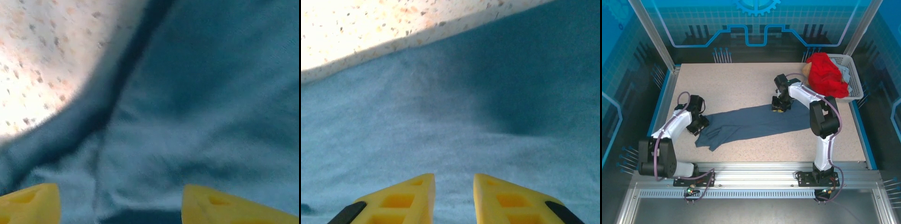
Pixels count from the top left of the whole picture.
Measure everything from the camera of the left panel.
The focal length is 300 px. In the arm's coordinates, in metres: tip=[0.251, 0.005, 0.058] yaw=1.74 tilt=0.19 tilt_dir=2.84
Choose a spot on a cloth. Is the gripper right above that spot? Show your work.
Cloth: at (238, 75)
Where the gripper would land: (113, 140)
Error right in the picture ~ 0.053 m
Error up in the picture ~ 0.029 m
Picture right, in the arm's axes = (cos(yaw), sin(yaw)) = (cos(1.74), sin(1.74)) = (-0.168, 0.986)
Picture up, in the arm's axes = (-sin(yaw), cos(yaw)) = (-0.986, -0.168)
Move = error right * picture right + error up * picture up = 0.053 * (-0.168, 0.986) + 0.029 * (-0.986, -0.168) = (-0.037, 0.047) m
New position = tip + move = (0.251, 0.005) + (-0.037, 0.047) = (0.214, 0.052) m
Length of the move = sqrt((-0.037)**2 + 0.047**2) = 0.060 m
Lined up (within 0.02 m)? 0.060 >= 0.02, so no
